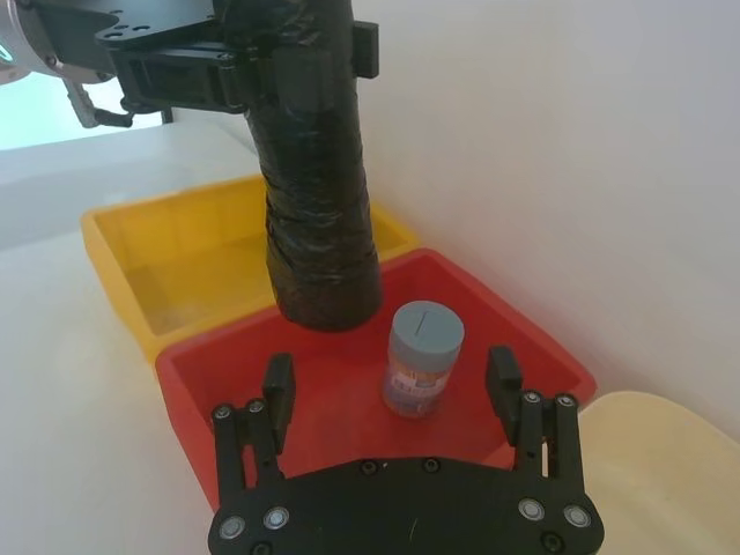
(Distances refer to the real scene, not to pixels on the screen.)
**Question:** Measure the point at [131, 207] to the point at [172, 290], straight line.
**Answer:** about 82 mm

**Question:** What's the 3D distance the point at [411, 357] to the point at [652, 135]?
**Answer:** about 196 mm

**Question:** How far away does the point at [119, 524] sit from the point where this was shot?
**Answer:** about 274 mm

**Question:** Estimate the camera's range to the point at [411, 357].
**Answer:** about 298 mm

**Question:** What's the camera's distance to the point at [172, 290]?
**Answer:** about 418 mm

**Question:** Can you tell how far the point at [195, 274] is from the camera?
**Answer:** about 438 mm

